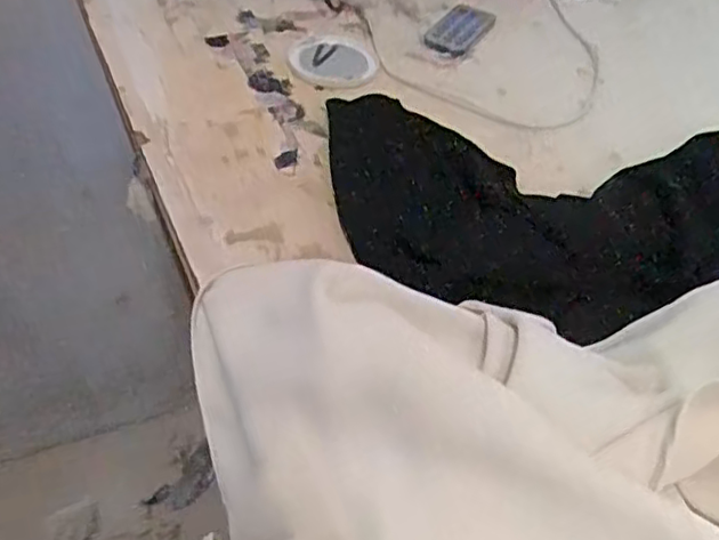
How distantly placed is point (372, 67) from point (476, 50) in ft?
0.338

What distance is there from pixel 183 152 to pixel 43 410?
0.791m

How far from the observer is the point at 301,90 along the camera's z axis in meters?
0.566

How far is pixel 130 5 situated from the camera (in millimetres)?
663

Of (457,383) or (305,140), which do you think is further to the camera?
(305,140)

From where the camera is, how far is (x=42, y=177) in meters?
0.909

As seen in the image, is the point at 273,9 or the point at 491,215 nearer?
the point at 491,215

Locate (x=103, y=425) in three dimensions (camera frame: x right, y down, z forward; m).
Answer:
(-0.417, 0.253, 1.155)

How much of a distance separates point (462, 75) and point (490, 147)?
97 millimetres

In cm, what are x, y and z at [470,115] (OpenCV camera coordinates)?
(8.7, -12.0, 55.6)

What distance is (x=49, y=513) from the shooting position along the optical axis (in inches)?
41.55

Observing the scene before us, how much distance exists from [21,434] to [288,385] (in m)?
0.945

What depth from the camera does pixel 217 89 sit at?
0.558 m

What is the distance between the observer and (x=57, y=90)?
79.0 cm

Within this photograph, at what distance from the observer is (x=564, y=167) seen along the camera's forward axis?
0.547 m

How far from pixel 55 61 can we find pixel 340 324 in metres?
0.557

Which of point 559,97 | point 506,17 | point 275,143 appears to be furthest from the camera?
point 506,17

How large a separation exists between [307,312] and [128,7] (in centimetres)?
42.2

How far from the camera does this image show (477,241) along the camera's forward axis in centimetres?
44.5

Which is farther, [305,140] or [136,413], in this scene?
[136,413]

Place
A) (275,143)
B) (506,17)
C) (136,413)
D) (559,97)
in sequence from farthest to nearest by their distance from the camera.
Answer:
(136,413) → (506,17) → (559,97) → (275,143)

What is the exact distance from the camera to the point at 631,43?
67.0 cm

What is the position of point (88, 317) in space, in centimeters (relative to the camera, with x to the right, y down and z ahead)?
(-40.9, 7.3, 108.0)
